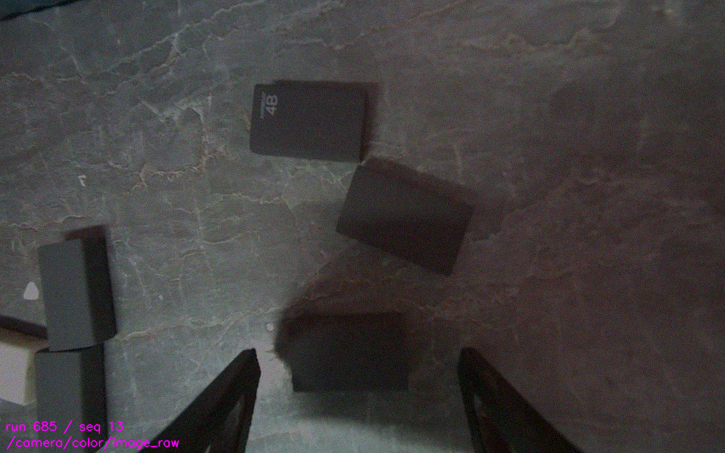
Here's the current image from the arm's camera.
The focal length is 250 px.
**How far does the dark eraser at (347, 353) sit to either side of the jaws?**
5 mm left

